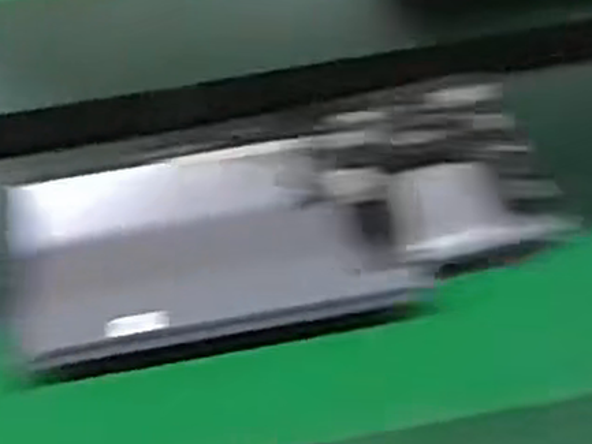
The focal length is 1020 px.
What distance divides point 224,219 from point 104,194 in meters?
0.082

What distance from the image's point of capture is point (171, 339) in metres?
0.625

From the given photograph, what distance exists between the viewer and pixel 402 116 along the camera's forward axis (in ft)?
2.316

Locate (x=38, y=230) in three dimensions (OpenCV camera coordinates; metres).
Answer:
(-0.168, 0.005, 0.671)

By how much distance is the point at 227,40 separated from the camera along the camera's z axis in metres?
1.001

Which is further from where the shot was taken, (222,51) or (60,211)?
(222,51)

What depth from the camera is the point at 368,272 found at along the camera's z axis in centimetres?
65.3

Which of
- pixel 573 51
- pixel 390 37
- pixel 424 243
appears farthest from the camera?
pixel 390 37

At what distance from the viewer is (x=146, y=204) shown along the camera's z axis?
681 millimetres

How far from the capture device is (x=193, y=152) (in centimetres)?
70.4

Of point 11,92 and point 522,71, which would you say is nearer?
point 522,71

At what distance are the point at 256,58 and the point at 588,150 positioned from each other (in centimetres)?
33.2

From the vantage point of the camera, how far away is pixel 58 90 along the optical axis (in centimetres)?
101.1

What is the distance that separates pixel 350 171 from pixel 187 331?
0.157 metres

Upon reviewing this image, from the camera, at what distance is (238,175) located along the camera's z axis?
69.3 centimetres

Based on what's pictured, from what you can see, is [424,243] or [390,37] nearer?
[424,243]

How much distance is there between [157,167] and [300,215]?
103mm

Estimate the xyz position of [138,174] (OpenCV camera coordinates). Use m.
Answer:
(-0.106, -0.032, 0.694)

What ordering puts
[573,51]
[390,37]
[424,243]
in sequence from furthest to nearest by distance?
[390,37] > [573,51] > [424,243]

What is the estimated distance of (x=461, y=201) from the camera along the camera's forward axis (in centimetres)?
66.3

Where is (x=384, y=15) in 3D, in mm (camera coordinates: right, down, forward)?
(86, -199, 978)

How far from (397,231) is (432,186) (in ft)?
0.131

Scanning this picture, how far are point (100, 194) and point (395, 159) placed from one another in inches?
7.85
